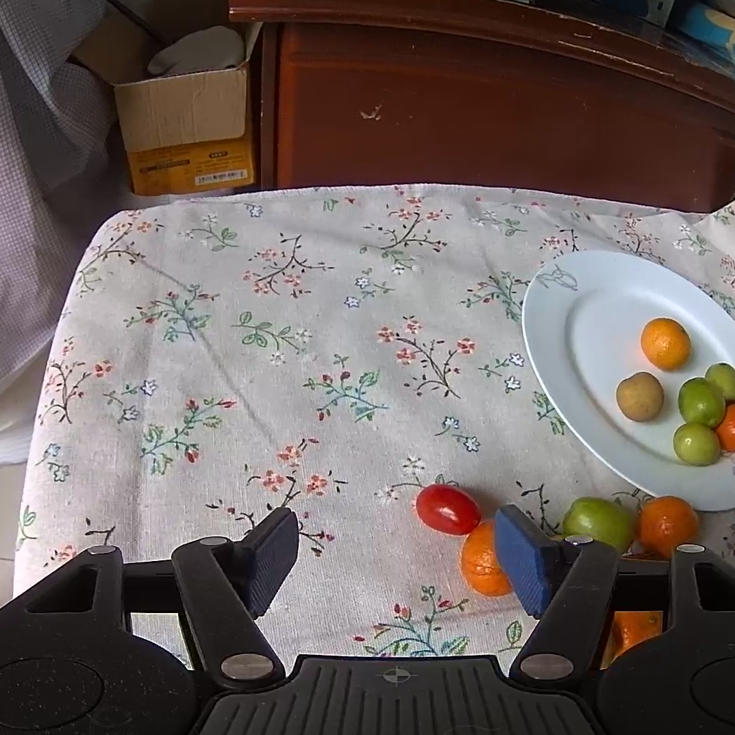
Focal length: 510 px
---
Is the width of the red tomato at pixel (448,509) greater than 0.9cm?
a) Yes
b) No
a
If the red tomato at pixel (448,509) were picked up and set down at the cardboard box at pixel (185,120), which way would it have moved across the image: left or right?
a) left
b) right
a
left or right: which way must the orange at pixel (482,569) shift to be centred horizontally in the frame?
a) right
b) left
b
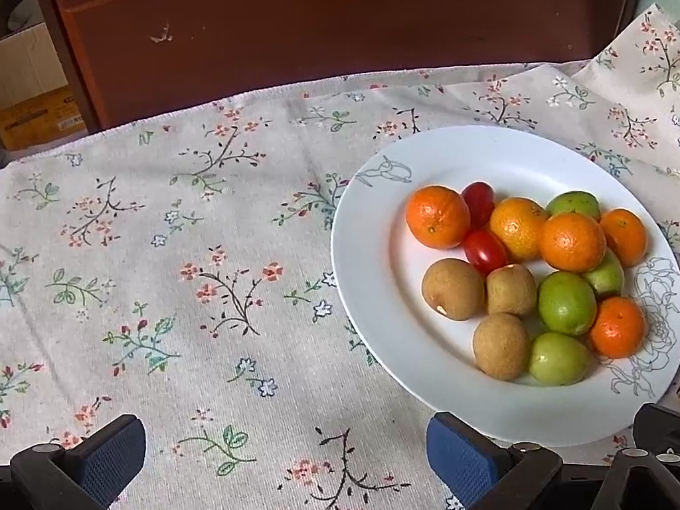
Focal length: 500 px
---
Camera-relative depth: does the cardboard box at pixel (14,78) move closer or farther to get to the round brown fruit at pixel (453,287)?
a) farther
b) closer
b
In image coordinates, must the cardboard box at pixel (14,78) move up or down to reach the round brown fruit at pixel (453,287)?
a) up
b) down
b
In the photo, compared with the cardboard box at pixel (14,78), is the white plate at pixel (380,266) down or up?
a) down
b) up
a
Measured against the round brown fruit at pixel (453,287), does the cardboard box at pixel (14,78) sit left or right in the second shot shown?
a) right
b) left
b
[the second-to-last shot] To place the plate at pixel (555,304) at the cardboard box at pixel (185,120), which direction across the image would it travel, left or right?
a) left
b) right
a
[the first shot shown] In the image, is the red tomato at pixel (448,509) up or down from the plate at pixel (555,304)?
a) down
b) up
a
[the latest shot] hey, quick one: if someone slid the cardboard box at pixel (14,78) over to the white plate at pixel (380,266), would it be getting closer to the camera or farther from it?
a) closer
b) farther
a
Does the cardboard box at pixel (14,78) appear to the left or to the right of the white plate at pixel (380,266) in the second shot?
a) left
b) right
a
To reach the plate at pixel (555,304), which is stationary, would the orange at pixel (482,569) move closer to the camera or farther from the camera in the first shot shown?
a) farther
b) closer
a
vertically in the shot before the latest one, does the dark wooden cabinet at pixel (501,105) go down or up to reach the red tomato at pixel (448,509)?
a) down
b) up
a
